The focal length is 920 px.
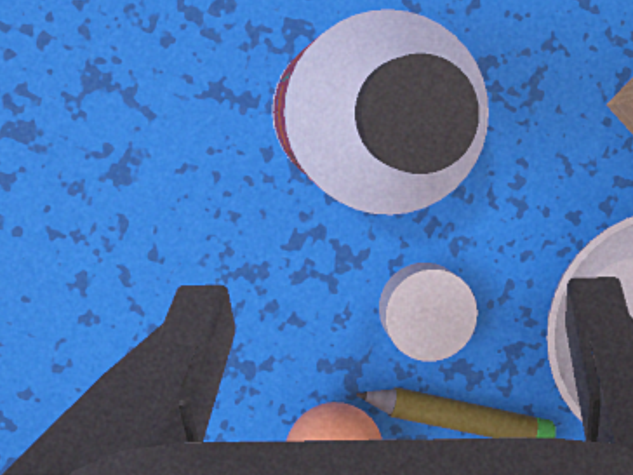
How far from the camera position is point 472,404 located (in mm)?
389

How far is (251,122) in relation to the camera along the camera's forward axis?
1.219ft

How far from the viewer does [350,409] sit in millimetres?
367

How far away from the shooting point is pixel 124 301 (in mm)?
377

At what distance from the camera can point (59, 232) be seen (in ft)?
1.217

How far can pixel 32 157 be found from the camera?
1.201 ft

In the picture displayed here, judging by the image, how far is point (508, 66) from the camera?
0.377 m
